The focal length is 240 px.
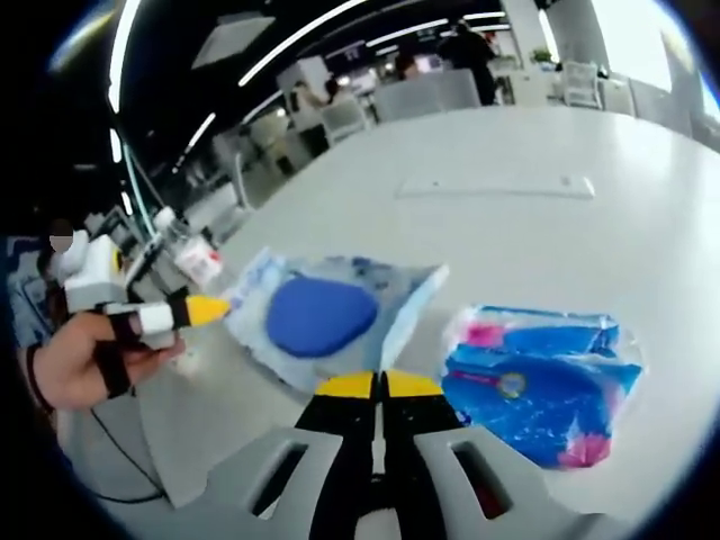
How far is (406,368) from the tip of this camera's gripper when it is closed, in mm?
44

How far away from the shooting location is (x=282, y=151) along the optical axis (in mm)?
3497

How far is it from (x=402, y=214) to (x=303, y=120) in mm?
3165

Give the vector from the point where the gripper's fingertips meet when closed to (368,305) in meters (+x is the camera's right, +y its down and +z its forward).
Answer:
(-0.014, -0.026, 0.039)

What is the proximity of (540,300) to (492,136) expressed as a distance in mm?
410

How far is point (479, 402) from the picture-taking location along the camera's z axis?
11.7cm

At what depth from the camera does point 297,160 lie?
11.584 ft

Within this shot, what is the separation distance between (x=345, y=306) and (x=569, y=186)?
314 millimetres

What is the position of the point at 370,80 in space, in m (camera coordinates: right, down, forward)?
(-0.020, -2.507, 2.558)

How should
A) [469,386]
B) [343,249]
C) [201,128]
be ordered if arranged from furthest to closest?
1. [201,128]
2. [343,249]
3. [469,386]

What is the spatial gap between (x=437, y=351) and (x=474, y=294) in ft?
0.191

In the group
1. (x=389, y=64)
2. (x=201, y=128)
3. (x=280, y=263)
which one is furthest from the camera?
(x=201, y=128)

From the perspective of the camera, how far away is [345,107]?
86.53 inches

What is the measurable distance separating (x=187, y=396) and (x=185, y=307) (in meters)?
0.174

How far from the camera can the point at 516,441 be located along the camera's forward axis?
89mm

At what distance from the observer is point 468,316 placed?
0.561 feet

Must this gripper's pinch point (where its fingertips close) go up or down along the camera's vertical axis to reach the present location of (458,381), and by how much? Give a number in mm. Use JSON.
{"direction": "down", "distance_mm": 19}

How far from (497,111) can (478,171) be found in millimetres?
439

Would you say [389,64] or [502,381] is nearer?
[502,381]

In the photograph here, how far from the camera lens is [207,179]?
344.5cm

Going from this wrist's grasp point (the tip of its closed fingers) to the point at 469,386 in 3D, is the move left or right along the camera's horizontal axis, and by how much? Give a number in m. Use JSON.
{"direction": "right", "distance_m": 0.049}

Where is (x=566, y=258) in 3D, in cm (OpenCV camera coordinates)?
(17.7, -0.5, 16.4)

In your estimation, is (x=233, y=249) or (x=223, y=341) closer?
(x=223, y=341)

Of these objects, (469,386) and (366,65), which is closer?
(469,386)

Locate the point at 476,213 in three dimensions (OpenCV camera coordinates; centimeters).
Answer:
(12.2, -5.9, 25.6)

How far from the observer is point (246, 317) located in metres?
0.214

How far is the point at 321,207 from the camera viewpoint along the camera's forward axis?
429 millimetres
